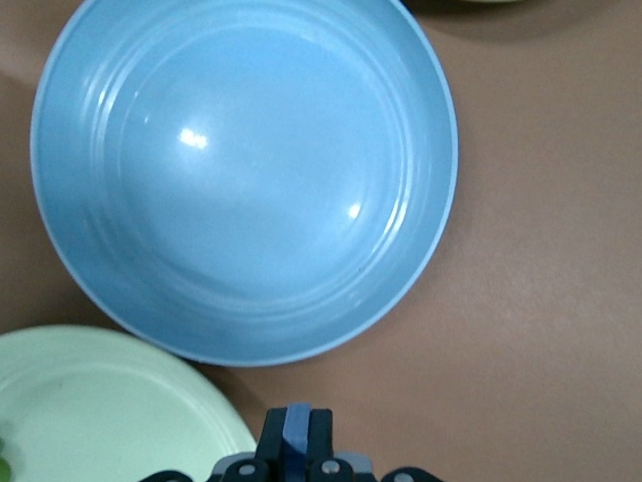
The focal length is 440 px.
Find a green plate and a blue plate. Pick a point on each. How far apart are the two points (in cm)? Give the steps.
Green plate: pixel (94, 410), depth ≈ 23.0 cm
Blue plate: pixel (243, 156), depth ≈ 22.5 cm
Gap in the image plane ≈ 15.5 cm
Depth gap = 23.0 − 22.5 = 0.5 cm
Distance = √(gap in the image plane² + depth gap²) = √(15.5² + 0.5²) = 15.5 cm
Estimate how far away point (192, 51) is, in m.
0.22
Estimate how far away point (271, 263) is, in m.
0.23
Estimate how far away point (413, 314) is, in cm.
23.7
